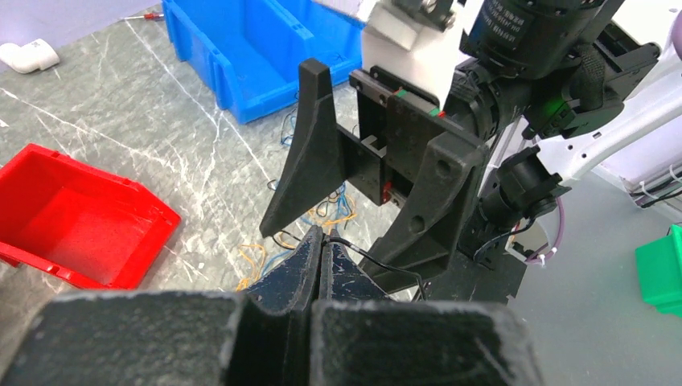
Kindly provide the distance between the point at (176,186) and the point at (392,219). (in inches) No need to be exact. Number only. -> 13
Kindly provide the distance between the point at (287,264) and the point at (467,61). (in inches) No need to be exact. Number only. -> 8
Kindly provide the distance between the point at (434,285) and the point at (297,137). (in inches) No need to be exact. Number only. -> 14
Which one is more distant from the lens: the point at (297,137) or the point at (176,186)? -> point at (176,186)
What's the distance to the point at (648,254) from the camera position (inches)? No need to be exact. Number only. -> 23
What's the depth to the point at (287,264) (inches)? No need to be exact. Number only. -> 4
Depth-wise, how much farther is the point at (392,219) than the point at (467,61) (inches)? No need to be exact. Number only. -> 12
Give me the depth of the point at (434,285). (in inches) No need to be exact. Number only. -> 20
